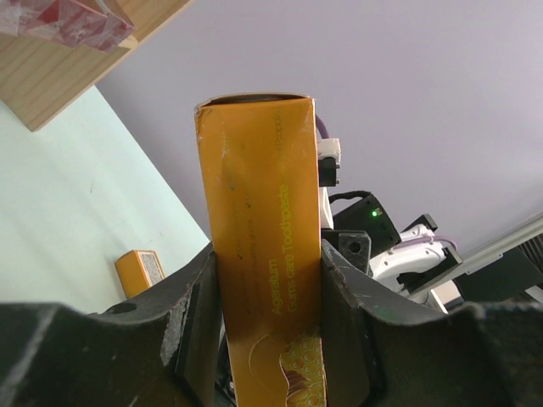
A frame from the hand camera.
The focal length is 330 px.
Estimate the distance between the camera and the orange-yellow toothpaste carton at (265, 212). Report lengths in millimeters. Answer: 110 mm
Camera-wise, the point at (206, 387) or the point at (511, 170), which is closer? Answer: the point at (206, 387)
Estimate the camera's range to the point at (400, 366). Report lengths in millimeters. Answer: 53 mm
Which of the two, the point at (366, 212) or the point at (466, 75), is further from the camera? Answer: the point at (466, 75)
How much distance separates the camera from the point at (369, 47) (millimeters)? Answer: 779 mm
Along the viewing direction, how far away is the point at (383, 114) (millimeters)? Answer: 810 mm
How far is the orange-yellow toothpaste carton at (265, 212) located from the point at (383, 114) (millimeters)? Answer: 784 mm
